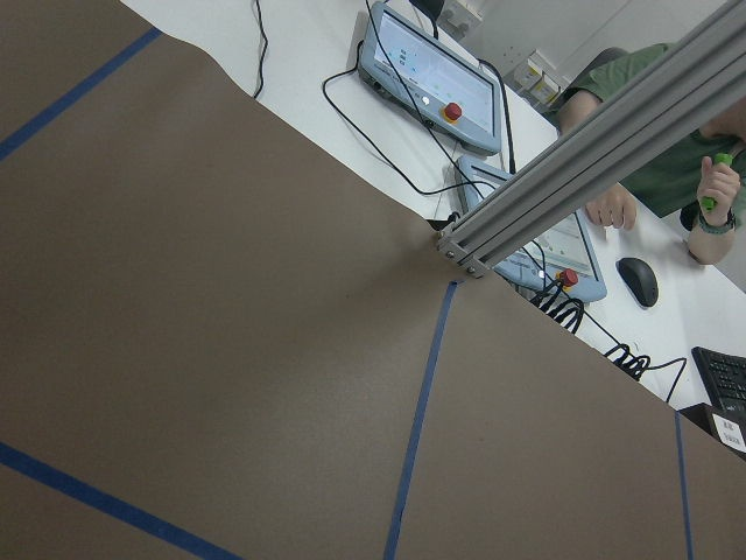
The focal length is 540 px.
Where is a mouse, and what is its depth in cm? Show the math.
Pixel: (635, 271)
Endpoints: (626, 258), (655, 302)
Size in the image = √((655 - 626)² + (302 - 258)²) = 53 px
Physical size ≈ 10.2 cm
Depth = focal length × physical size / size in the image = 540 × 10.2 / 53 = 103.9 cm
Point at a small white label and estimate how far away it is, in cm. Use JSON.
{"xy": [729, 431], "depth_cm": 88.5}
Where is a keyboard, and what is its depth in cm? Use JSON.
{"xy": [720, 370], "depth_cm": 108.8}
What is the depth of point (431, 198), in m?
0.84
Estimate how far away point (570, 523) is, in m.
0.54
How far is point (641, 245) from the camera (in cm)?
119.5
